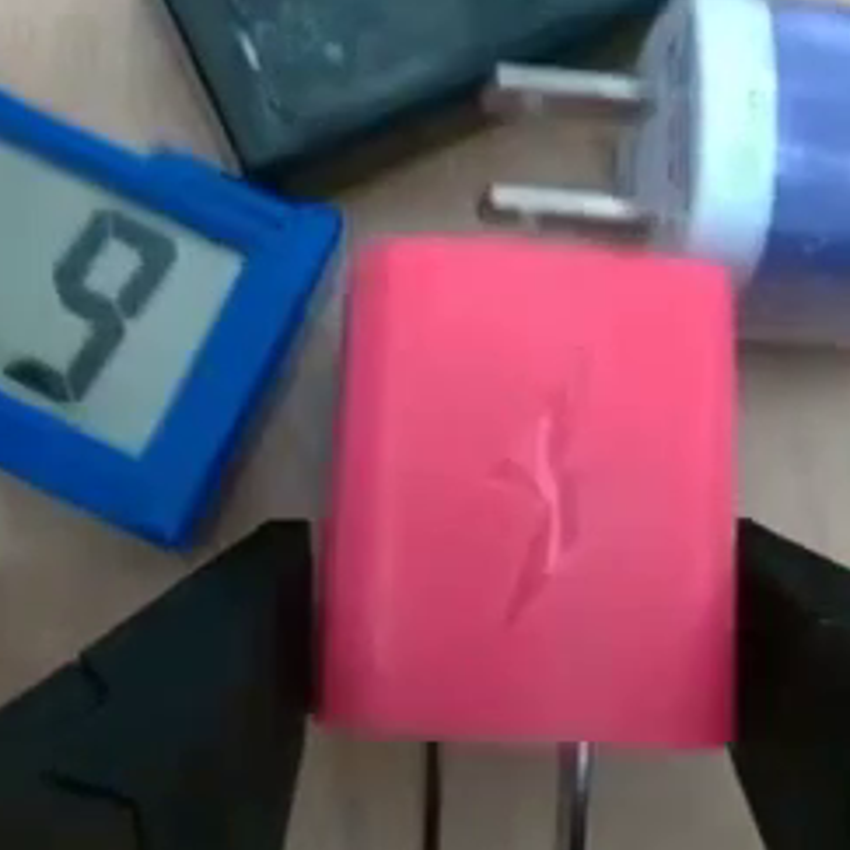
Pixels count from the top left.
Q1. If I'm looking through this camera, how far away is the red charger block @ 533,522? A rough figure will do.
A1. 3 in

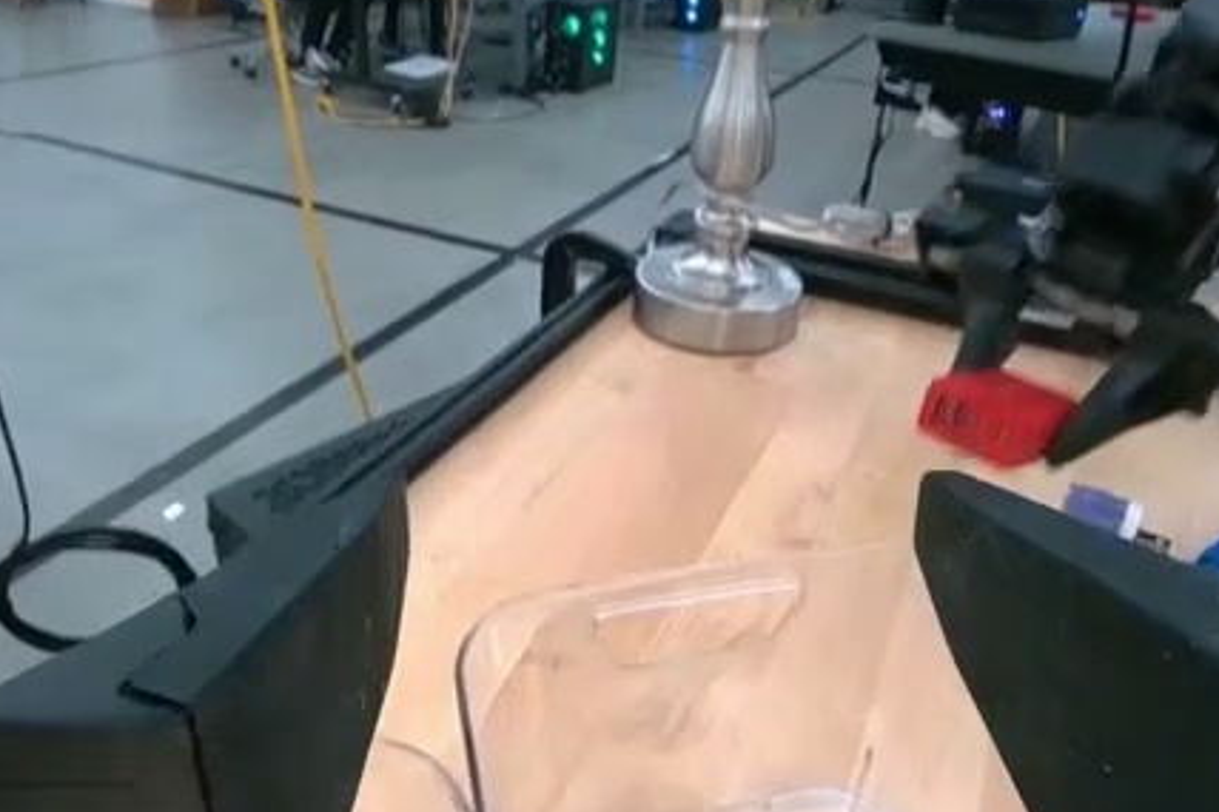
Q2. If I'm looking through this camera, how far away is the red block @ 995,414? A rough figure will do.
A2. 15 in

